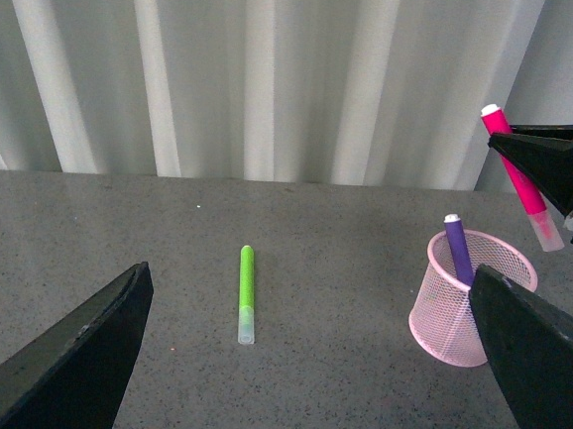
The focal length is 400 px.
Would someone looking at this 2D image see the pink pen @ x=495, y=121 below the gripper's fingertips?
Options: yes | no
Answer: no
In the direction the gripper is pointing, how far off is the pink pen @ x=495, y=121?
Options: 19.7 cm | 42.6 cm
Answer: 19.7 cm
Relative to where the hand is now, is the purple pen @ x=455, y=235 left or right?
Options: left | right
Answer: right
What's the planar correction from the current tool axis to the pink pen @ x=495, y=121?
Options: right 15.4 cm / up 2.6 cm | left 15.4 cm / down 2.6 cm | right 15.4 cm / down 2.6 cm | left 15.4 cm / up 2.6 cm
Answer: right 15.4 cm / down 2.6 cm
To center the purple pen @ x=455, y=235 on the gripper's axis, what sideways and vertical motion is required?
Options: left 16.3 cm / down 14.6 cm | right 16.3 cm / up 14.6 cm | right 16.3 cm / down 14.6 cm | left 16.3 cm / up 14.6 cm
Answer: right 16.3 cm / down 14.6 cm
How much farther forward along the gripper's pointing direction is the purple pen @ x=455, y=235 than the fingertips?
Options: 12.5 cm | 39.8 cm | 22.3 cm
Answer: 22.3 cm
